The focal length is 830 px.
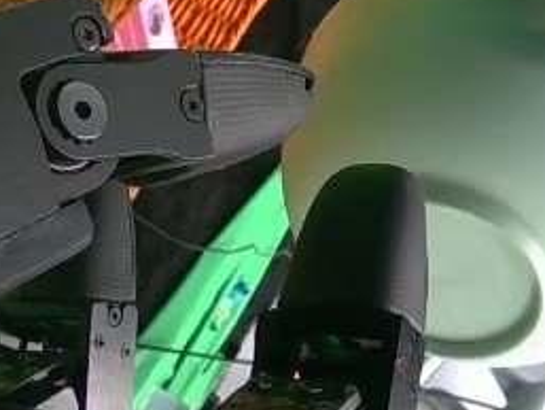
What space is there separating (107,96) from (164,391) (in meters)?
1.014

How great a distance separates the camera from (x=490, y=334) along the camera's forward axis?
0.354 metres

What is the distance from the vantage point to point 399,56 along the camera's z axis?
33.3 cm

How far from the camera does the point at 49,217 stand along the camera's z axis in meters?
0.088

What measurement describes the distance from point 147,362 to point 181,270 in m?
0.122

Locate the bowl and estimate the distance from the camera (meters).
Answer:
(526, 171), 0.304 meters

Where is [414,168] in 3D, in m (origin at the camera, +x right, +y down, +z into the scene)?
(0.056, -0.014, 0.323)

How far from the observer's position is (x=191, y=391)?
4.288ft

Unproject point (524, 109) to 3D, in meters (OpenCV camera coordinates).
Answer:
(0.093, -0.035, 0.303)

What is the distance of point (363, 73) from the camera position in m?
0.344

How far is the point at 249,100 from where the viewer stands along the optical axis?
10.9 cm

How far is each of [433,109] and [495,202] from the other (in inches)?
1.70

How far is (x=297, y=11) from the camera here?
112.3cm

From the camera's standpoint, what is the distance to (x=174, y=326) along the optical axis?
102.2cm
